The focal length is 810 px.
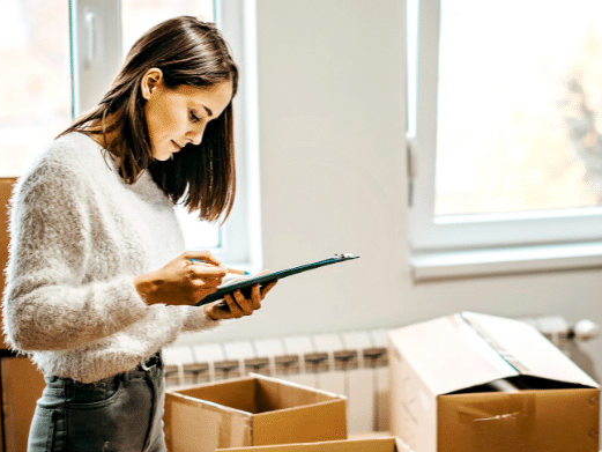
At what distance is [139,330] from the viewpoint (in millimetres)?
1212

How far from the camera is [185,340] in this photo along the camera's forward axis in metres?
2.20

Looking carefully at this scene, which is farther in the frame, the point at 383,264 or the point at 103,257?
the point at 383,264

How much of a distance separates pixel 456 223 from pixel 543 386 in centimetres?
86

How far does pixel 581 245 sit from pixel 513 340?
80 centimetres

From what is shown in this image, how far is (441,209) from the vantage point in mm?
2533

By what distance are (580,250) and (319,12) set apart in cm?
108

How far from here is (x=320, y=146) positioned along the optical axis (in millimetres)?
2237

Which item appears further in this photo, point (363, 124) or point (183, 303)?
point (363, 124)

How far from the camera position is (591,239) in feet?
8.46

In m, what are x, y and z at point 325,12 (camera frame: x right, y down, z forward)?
(0.07, -0.58, 2.21)

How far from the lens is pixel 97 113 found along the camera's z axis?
4.01 ft

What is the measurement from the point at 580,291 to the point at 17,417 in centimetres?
165

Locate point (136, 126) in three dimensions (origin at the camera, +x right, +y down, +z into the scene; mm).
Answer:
(-246, -149, 1210)

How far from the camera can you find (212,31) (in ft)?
4.23

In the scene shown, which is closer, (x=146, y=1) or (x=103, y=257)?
(x=103, y=257)

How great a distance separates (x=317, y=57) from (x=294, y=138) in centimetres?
23

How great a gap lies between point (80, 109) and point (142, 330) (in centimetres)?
117

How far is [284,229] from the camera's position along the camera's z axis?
87.6 inches

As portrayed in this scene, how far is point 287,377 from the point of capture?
7.16 feet

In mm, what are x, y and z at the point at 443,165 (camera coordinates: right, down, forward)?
(444, -188, 2519)
